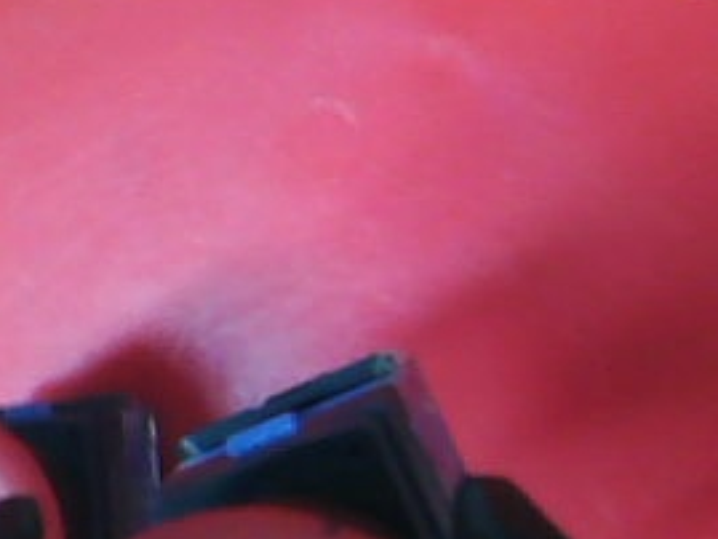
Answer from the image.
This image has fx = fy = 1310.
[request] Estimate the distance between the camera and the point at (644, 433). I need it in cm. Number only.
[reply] 24.3
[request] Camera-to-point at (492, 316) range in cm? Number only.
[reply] 24.8
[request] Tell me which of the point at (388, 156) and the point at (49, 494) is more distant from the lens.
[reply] point at (388, 156)
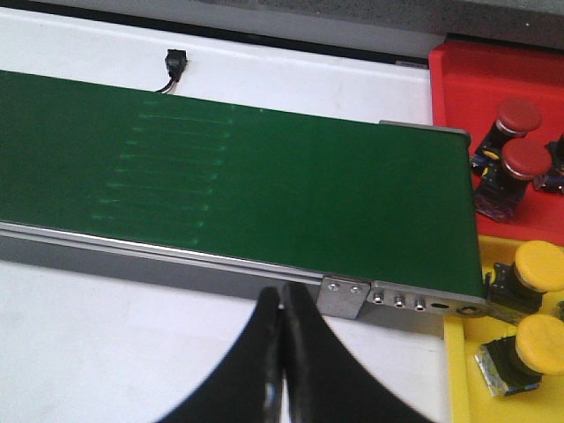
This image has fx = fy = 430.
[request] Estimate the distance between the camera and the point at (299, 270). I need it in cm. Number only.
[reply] 29.9
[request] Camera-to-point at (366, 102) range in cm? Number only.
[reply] 49.1
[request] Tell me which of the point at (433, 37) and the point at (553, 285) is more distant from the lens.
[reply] point at (433, 37)
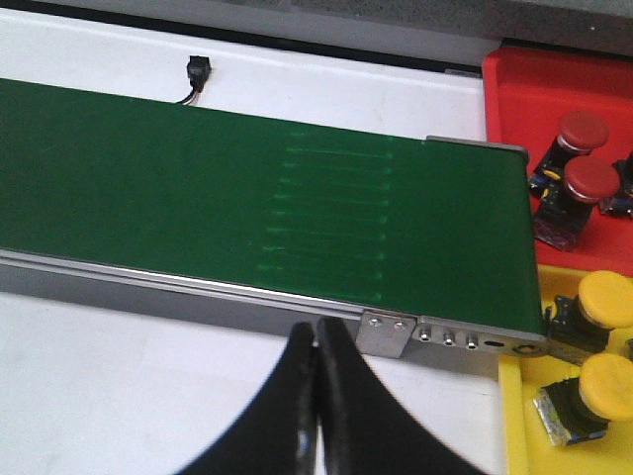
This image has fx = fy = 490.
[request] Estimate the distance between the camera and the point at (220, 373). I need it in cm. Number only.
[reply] 34.3
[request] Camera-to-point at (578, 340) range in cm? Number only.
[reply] 32.6
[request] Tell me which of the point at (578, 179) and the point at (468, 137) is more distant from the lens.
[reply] point at (468, 137)
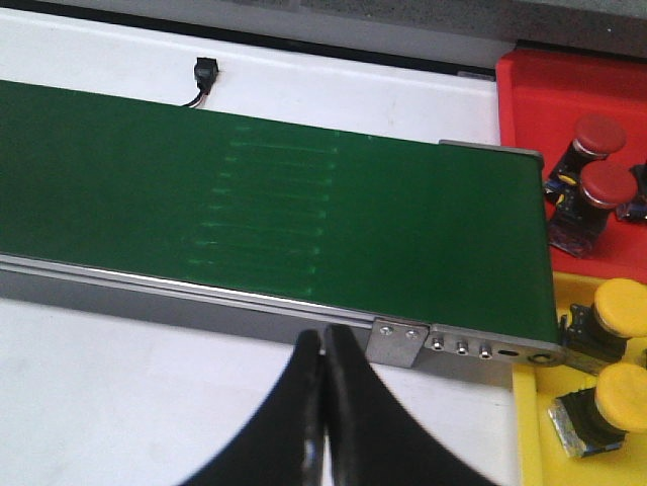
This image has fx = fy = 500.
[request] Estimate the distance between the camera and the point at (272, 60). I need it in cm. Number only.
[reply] 53.2
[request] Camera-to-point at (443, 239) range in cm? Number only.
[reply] 32.9
